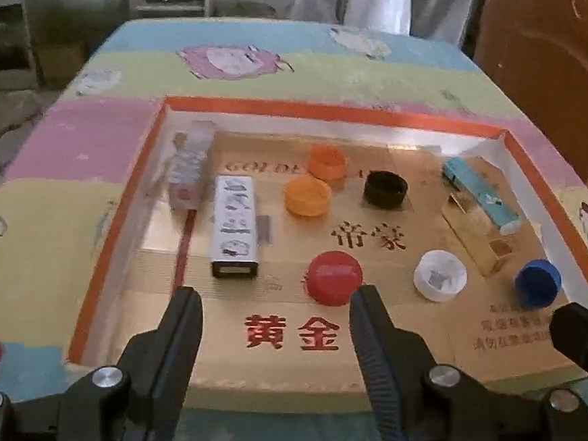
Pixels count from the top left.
In the frame, is the red cap @ (335,275) to the right or to the left of the white-and-black box @ (237,235)? -> right
I need the white-and-black box @ (237,235) at the blue cap @ (539,282). Do I move it left or right in the picture? -> right
Toward the white cap @ (441,273): must the blue cap @ (539,282) shift left or right in the frame? -> left
